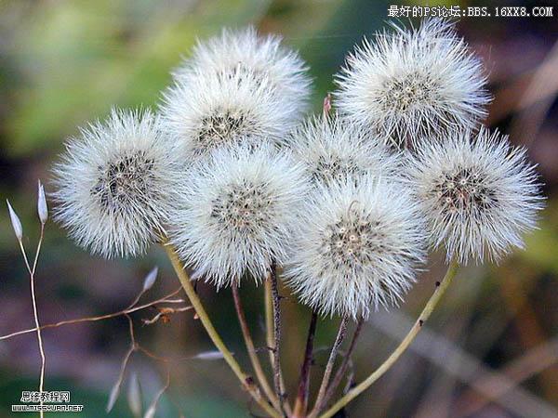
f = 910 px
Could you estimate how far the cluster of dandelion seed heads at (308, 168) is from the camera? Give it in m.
0.150m
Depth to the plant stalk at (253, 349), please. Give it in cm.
15.6cm
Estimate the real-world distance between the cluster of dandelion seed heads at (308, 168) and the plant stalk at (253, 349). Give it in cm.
3.3cm
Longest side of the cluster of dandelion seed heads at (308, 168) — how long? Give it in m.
0.077m
